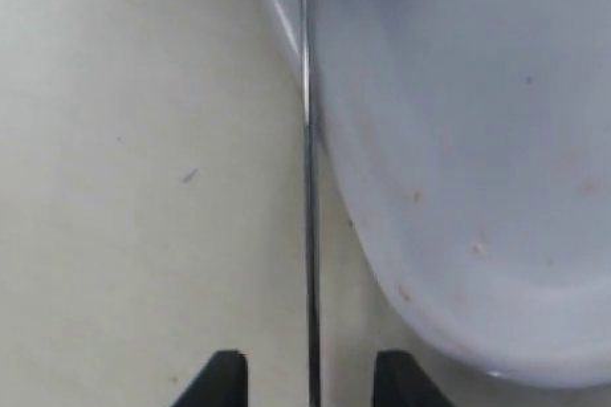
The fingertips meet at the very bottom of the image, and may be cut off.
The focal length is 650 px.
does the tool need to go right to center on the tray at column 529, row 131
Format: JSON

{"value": true}

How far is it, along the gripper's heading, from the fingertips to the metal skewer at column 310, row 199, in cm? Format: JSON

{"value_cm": 2.7}

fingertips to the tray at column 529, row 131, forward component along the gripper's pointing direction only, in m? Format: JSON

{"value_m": 0.014}

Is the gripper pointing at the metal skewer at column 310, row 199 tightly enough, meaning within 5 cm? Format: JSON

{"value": true}

